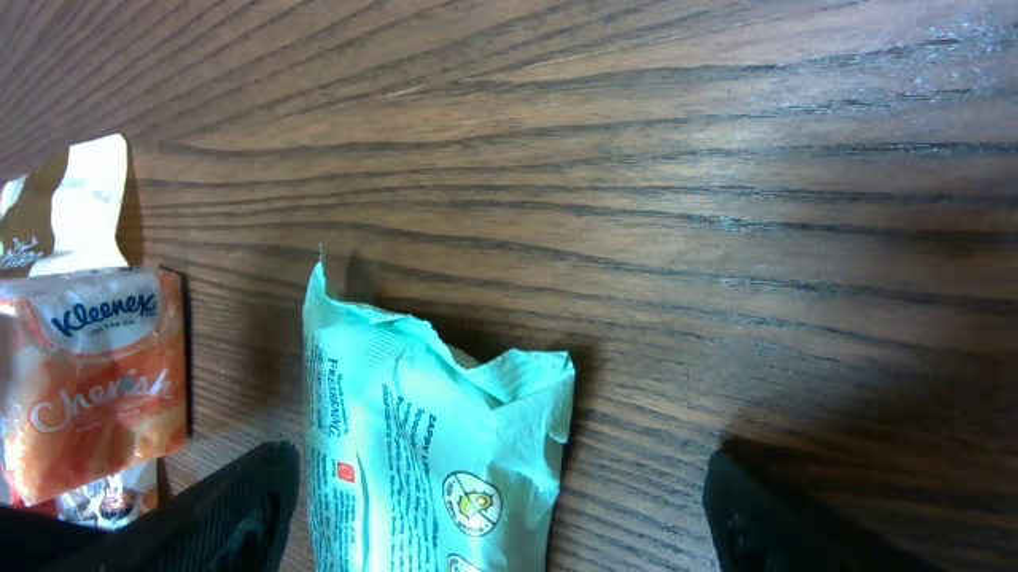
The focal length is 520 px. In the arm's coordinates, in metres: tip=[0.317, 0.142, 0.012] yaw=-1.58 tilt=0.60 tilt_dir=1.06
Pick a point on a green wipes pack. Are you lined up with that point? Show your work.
Green wipes pack: pixel (439, 428)
Spot straight below the gripper: (526, 453)
Gap right in the image ≈ -0.018 m
Gap up in the image ≈ 0.004 m
Image right, in the arm's axes = (cos(yaw), sin(yaw)) = (cos(-1.58), sin(-1.58)) = (-0.009, -1.000)
Image up, in the arm's axes = (-sin(yaw), cos(yaw)) = (1.000, -0.009)
Move = gap right · image right + gap up · image up = -0.018 · (-0.009, -1.000) + 0.004 · (1.000, -0.009) = (0.004, 0.018) m
Goal = tip + move = (0.317, 0.142) + (0.004, 0.018) = (0.321, 0.160) m
Length of the move = √(0.004² + 0.018²) = 0.018 m
Lined up (within 0.02 m)? 0.018 < 0.02, so yes
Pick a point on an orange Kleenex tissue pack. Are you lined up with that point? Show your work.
Orange Kleenex tissue pack: pixel (93, 367)
Spot straight below the gripper: (526, 453)
Gap right in the image ≈ -0.164 m
Gap up in the image ≈ -0.008 m, after correcting for the viewing angle (in raw pixels, the point is above the landing spot)
Image right, in the arm's axes = (cos(yaw), sin(yaw)) = (cos(-1.58), sin(-1.58)) = (-0.009, -1.000)
Image up, in the arm's axes = (-sin(yaw), cos(yaw)) = (1.000, -0.009)
Move = gap right · image right + gap up · image up = -0.164 · (-0.009, -1.000) + (-0.008) · (1.000, -0.009) = (-0.007, 0.164) m
Goal = tip + move = (0.317, 0.142) + (-0.007, 0.164) = (0.310, 0.306) m
Length of the move = √((-0.007)² + 0.164²) = 0.164 m
Lined up (within 0.02 m)? 0.164 ≥ 0.02, so no
